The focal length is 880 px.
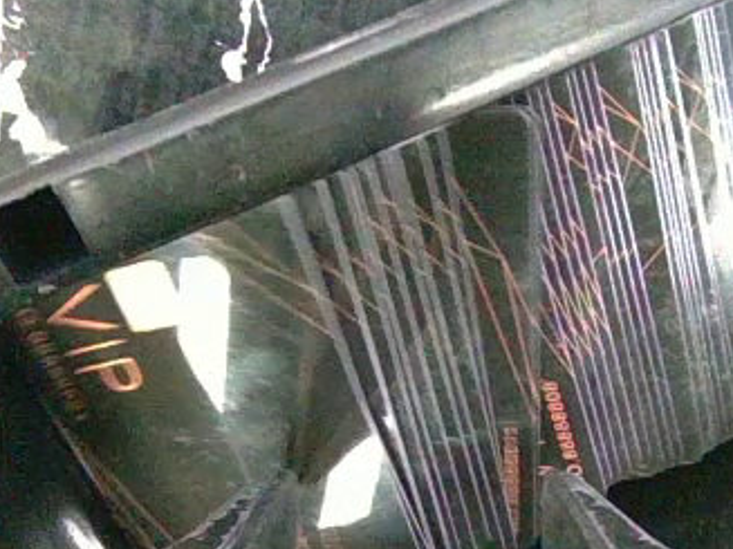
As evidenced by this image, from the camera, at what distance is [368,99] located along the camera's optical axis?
0.083m

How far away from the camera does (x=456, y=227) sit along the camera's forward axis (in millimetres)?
155

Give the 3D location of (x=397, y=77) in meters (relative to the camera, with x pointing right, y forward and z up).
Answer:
(0.003, 0.083, 0.018)

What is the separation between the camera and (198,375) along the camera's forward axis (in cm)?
14.7

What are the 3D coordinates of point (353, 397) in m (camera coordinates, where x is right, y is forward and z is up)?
(-0.002, 0.155, -0.022)

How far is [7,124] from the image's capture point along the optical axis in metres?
0.149

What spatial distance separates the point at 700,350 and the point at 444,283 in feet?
0.218

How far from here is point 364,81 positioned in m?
0.082

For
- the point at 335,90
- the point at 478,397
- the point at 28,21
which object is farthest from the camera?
the point at 478,397

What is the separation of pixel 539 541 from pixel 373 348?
6.3cm

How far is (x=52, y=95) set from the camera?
14.9 cm

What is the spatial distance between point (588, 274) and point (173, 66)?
8.5 centimetres

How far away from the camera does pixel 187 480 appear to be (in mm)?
154

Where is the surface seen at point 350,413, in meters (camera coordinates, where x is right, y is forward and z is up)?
(-0.003, 0.155, -0.025)

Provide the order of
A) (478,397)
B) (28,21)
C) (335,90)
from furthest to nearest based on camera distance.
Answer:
(478,397)
(28,21)
(335,90)

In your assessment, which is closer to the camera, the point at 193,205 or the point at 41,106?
the point at 193,205

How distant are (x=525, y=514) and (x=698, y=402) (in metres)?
0.047

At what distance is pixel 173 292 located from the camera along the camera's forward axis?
14.2 cm

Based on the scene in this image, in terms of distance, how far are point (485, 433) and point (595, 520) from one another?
5.8 cm

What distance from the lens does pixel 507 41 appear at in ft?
0.275

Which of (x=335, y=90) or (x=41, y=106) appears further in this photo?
(x=41, y=106)

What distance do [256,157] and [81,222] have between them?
0.056 ft

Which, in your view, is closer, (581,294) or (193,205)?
(193,205)
